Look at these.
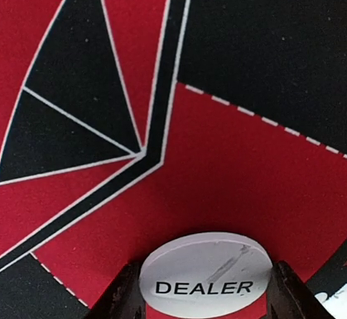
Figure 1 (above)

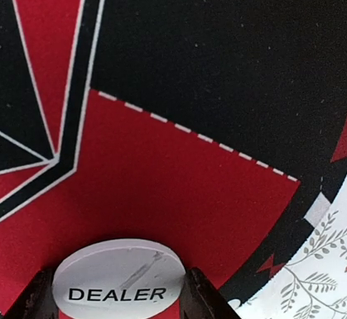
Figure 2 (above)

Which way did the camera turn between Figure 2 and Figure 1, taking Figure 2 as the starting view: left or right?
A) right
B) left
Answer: B)
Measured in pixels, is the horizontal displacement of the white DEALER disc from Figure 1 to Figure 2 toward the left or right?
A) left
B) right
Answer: A)
